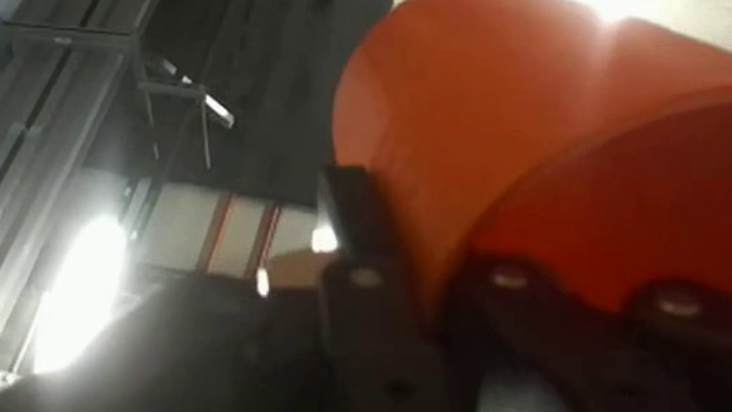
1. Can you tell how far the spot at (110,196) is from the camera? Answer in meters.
3.211
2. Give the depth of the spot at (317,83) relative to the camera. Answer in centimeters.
364.6
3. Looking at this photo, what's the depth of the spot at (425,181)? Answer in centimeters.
14.2
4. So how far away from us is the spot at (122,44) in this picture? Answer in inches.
131.3
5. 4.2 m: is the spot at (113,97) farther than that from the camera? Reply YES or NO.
NO
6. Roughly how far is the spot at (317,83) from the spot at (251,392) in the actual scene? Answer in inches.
140.0
